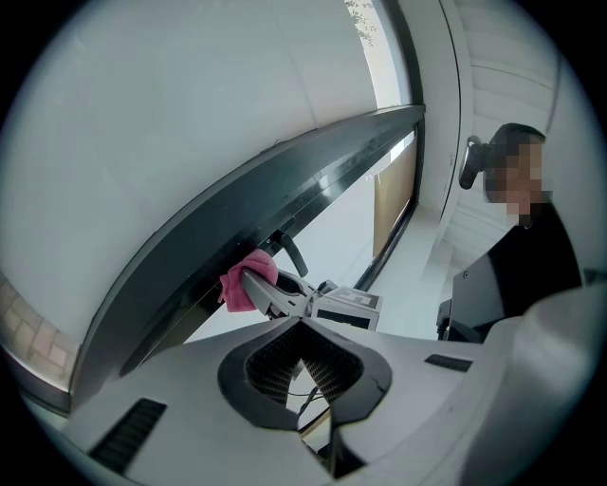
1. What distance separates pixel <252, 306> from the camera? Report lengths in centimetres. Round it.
20 centimeters
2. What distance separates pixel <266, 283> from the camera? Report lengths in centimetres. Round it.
20 centimeters
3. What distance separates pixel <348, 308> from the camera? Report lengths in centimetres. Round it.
14 centimeters
